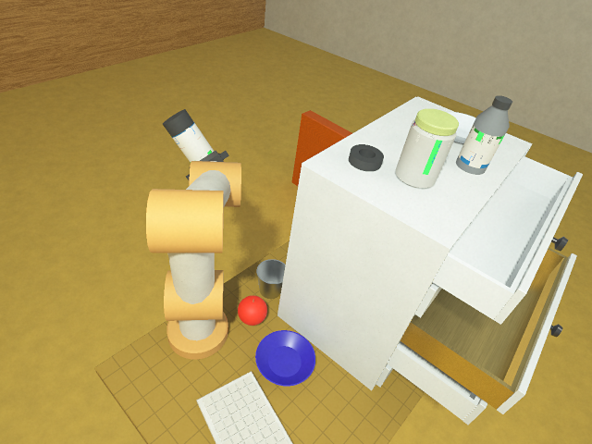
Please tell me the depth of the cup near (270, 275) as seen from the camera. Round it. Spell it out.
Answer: one hundred nine centimetres
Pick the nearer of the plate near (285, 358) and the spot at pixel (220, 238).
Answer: the spot at pixel (220, 238)
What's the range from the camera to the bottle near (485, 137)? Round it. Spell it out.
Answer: seventy-two centimetres
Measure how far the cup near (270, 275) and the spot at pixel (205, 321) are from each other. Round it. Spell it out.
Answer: twenty-six centimetres
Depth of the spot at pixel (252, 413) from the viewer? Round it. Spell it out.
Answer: eighty-three centimetres
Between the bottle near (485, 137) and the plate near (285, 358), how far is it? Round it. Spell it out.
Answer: sixty-four centimetres
